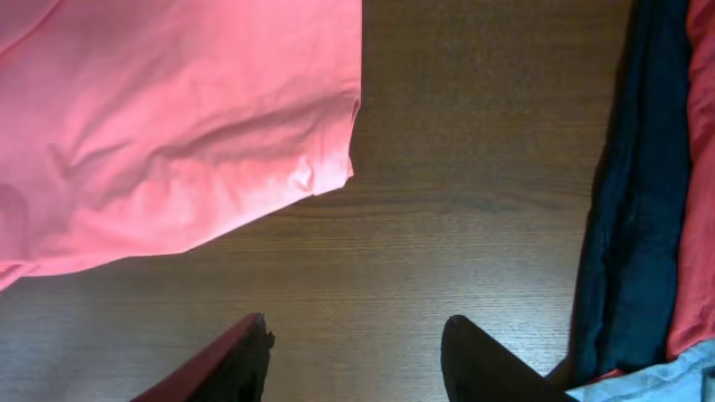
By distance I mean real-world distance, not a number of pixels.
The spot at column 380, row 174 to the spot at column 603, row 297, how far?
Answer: Roughly 210 mm
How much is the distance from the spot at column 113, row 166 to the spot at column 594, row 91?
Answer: Roughly 406 mm
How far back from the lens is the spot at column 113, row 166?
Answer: Roughly 303 mm
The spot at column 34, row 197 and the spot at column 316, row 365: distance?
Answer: Roughly 282 mm
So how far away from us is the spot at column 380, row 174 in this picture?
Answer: Roughly 302 mm
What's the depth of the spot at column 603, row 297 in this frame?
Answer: Roughly 296 mm
